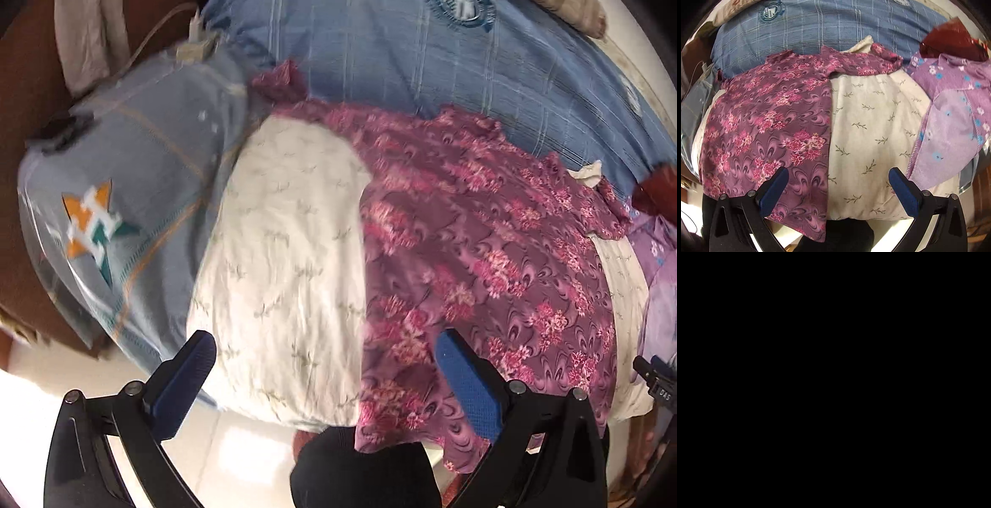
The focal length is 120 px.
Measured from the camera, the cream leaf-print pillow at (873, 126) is 21.4 centimeters away.
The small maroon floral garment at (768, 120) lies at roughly 20.6 centimeters from the camera.
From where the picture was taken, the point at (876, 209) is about 15.5 centimeters away.
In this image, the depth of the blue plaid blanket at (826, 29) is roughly 36.4 centimeters.
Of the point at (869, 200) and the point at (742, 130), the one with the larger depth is the point at (742, 130).
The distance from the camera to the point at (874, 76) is 30.3 centimeters.
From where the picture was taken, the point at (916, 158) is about 16.8 centimeters away.
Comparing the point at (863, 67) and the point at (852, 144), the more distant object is the point at (863, 67).
